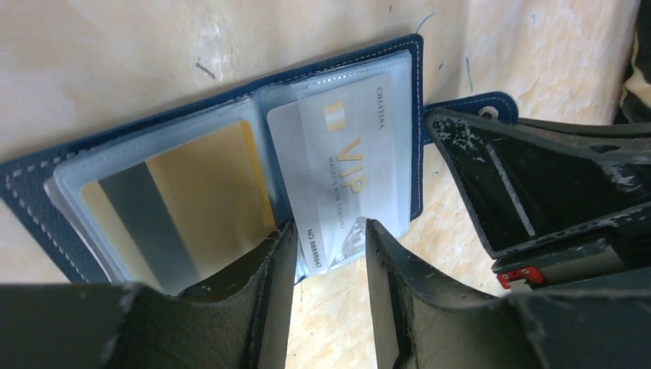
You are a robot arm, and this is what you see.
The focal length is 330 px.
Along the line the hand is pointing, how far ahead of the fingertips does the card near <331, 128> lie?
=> Around 0.9 inches
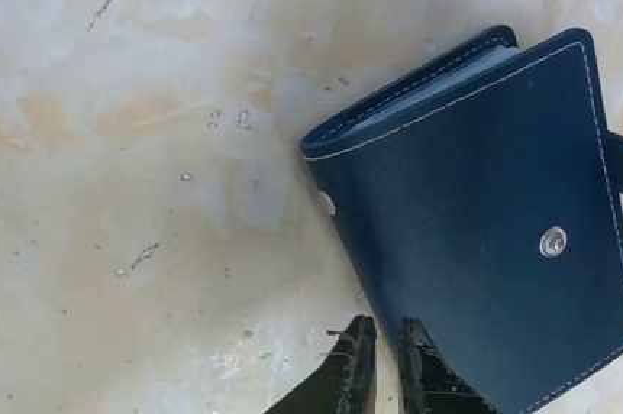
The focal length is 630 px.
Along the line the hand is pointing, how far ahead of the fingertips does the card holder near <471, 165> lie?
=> Around 1.4 inches
